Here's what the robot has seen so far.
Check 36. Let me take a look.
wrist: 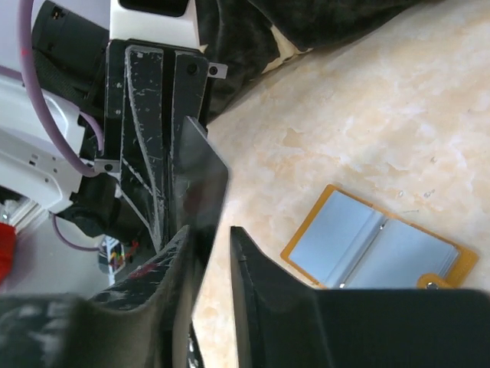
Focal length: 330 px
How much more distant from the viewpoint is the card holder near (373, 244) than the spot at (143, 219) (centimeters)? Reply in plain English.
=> 13.5 cm.
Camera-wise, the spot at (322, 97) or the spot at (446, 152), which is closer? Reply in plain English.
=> The spot at (446, 152) is nearer the lens.
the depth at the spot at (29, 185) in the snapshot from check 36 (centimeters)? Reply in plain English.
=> About 39.6 cm.
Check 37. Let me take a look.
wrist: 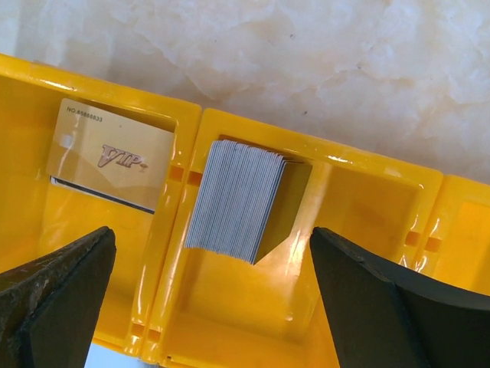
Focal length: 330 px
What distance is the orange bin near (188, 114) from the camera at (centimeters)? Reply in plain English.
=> The orange bin near (188, 114) sits about 15.9 cm away.
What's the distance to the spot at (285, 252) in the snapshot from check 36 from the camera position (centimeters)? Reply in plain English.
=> Estimated at 39.3 cm.
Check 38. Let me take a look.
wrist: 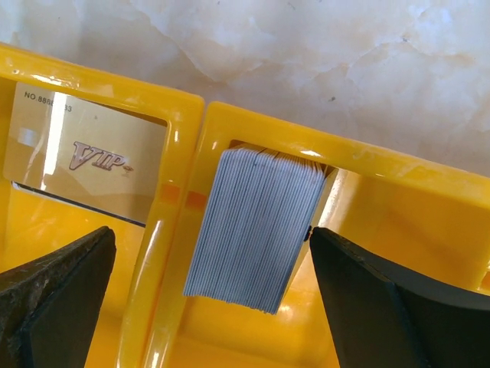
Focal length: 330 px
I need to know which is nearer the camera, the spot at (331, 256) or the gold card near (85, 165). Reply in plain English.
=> The spot at (331, 256) is in front.
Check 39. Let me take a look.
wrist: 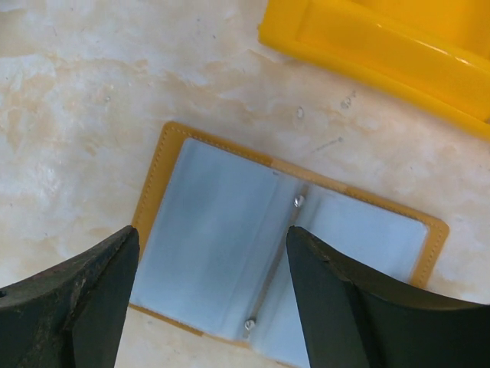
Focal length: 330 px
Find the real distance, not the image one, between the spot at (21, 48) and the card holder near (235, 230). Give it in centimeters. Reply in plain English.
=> 15.1 cm or so.
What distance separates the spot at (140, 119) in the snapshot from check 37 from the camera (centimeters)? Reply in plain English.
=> That's 21.5 cm.
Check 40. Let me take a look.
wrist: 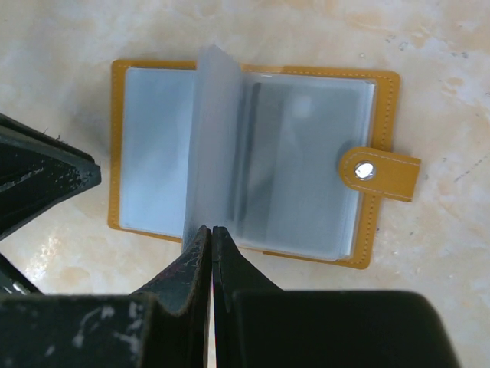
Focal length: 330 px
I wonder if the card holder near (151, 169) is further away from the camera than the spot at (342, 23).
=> yes
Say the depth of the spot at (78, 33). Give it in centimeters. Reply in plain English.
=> Looks like 19.7 cm.
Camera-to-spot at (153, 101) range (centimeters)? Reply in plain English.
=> The spot at (153, 101) sits about 19.2 cm away.
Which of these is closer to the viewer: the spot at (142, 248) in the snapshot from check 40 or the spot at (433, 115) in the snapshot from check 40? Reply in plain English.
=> That's the spot at (433, 115) in the snapshot from check 40.
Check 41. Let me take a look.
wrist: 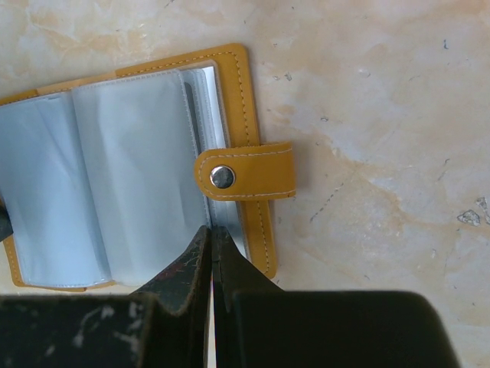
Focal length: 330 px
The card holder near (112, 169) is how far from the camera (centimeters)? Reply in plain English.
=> Close to 14.8 cm.
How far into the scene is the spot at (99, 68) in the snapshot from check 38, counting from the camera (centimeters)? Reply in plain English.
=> It's 17.6 cm away.
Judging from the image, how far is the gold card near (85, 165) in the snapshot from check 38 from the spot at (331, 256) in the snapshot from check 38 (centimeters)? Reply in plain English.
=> I get 13.0 cm.
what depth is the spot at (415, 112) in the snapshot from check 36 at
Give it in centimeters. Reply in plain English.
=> Roughly 38.5 cm.
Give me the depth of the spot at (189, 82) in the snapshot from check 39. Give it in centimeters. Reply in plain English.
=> About 17.3 cm.
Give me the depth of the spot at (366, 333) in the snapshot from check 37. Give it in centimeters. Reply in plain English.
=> Close to 9.7 cm.
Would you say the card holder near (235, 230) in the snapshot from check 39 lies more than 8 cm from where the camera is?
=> yes
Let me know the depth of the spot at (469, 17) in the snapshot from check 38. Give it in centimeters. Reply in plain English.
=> Approximately 17.6 cm.
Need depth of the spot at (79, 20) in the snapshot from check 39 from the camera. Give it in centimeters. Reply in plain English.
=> It's about 16.9 cm away.
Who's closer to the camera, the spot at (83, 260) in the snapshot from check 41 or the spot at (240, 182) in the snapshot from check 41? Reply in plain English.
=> The spot at (240, 182) in the snapshot from check 41, it seems.
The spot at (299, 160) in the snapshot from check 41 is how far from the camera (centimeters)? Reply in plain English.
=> The camera is 14.1 cm from the spot at (299, 160) in the snapshot from check 41.
